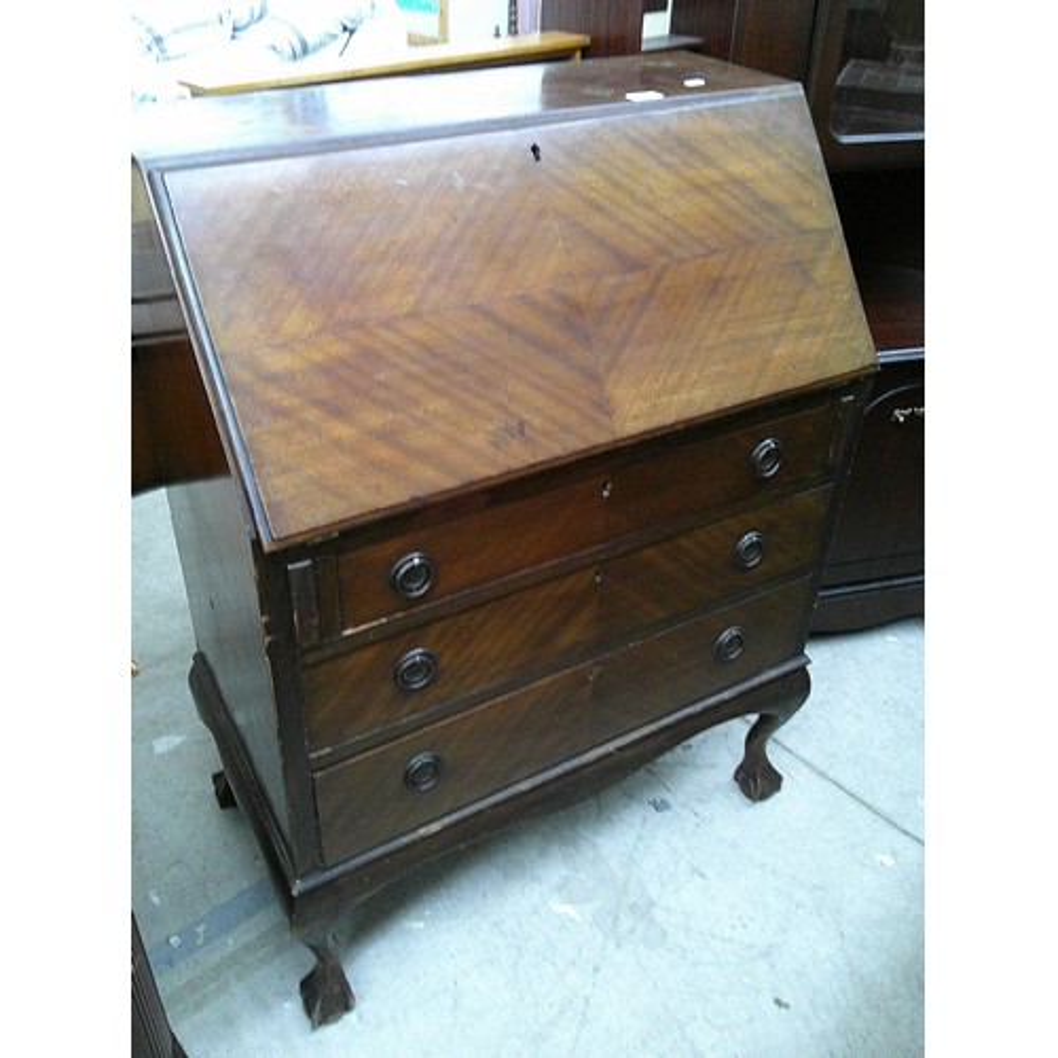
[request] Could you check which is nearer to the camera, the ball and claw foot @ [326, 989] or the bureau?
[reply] The bureau
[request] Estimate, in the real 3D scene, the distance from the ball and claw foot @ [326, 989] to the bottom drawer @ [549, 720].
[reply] Roughly 0.44 meters
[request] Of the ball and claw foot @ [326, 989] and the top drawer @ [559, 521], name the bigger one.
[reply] The top drawer
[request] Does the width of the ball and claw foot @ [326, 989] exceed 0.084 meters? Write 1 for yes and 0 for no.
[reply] 0
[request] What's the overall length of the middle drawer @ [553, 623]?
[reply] Roughly 0.63 meters
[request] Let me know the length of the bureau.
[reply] Roughly 1.09 meters
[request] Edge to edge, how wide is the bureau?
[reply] Roughly 0.73 meters
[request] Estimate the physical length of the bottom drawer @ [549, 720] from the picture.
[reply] Roughly 0.64 meters
